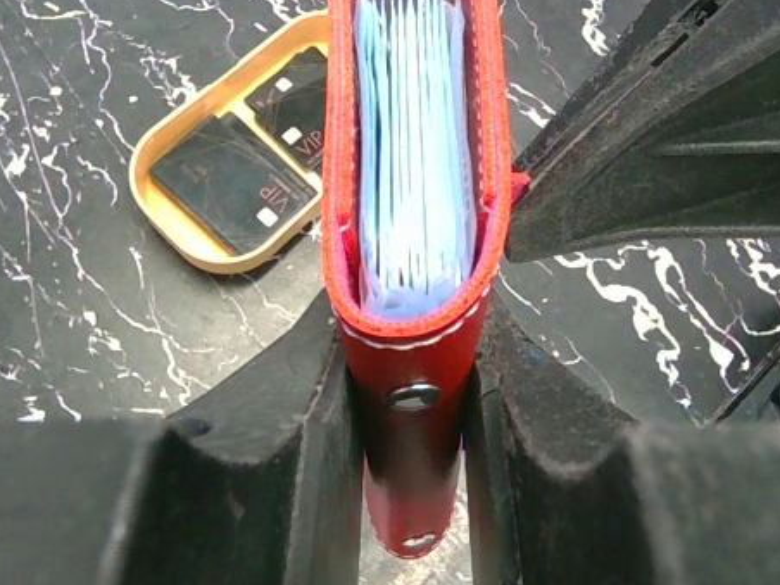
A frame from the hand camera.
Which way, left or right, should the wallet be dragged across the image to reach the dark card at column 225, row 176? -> Left
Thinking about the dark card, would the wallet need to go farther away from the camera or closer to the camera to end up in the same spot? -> Farther
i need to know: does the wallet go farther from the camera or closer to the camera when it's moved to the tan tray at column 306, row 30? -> Farther
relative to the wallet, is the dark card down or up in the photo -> Up
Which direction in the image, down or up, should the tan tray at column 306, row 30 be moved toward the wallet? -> Down
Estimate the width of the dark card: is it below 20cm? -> Yes
